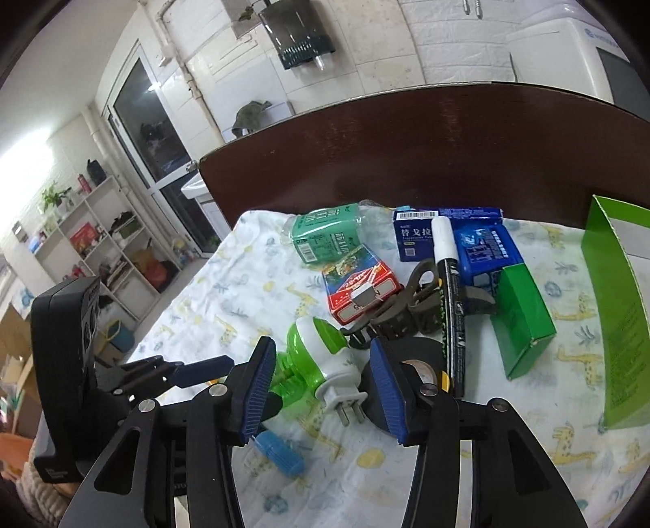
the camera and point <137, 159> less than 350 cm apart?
yep

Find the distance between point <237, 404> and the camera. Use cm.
7.0

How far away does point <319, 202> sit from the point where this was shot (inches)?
13.8

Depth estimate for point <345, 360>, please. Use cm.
16.0

